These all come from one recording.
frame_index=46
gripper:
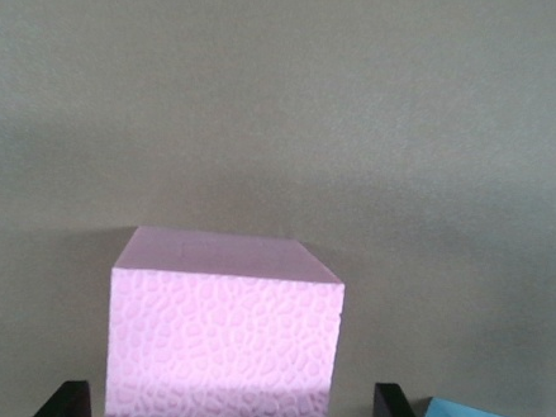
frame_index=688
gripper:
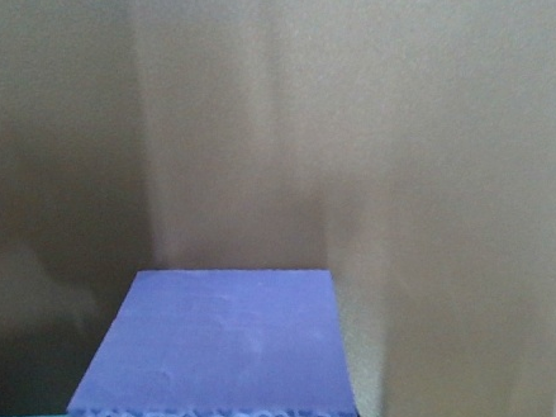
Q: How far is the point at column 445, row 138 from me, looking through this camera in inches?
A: ~5.5 inches
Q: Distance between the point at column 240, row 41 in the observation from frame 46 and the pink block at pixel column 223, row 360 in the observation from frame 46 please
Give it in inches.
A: ~4.5 inches
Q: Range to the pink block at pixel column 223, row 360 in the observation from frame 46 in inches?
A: ~4.6 inches
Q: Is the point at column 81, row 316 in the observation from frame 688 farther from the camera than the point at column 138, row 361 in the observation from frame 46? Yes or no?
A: yes
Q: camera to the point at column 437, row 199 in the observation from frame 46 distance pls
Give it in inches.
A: ~7.7 inches
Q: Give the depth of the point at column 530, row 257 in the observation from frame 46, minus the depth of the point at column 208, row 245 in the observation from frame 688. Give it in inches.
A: 2.2 inches
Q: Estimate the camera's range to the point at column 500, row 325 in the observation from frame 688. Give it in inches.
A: ~6.4 inches
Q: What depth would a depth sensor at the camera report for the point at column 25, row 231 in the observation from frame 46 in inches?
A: ~6.8 inches
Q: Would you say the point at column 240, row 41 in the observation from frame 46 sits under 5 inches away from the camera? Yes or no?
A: no
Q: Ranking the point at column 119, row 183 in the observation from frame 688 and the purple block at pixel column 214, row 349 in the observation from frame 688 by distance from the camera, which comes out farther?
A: the point at column 119, row 183 in the observation from frame 688
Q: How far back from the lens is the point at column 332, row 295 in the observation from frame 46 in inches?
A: ~4.7 inches
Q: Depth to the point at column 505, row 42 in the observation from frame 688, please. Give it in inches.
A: ~5.2 inches
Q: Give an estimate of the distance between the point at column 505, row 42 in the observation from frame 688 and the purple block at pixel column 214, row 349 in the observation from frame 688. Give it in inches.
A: ~4.3 inches
